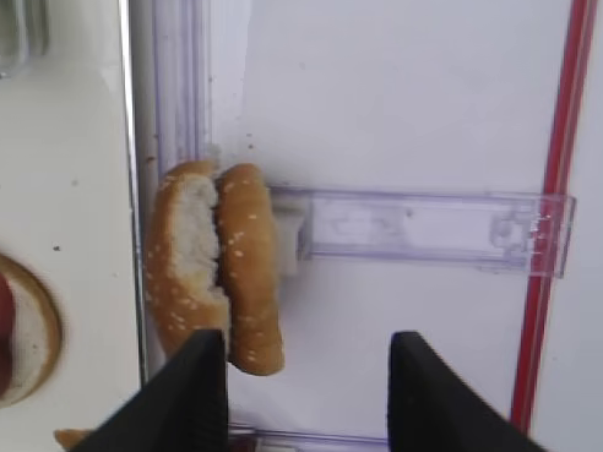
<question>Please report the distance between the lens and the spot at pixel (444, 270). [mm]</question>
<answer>about 283 mm</answer>
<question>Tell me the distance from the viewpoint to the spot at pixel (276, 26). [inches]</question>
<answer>about 10.1 in</answer>
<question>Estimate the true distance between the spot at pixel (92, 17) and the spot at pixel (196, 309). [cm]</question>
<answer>about 14.6 cm</answer>
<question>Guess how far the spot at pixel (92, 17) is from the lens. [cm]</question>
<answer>about 26.1 cm</answer>
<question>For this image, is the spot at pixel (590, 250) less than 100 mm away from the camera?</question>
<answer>no</answer>
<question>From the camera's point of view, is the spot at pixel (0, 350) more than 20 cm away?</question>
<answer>yes</answer>
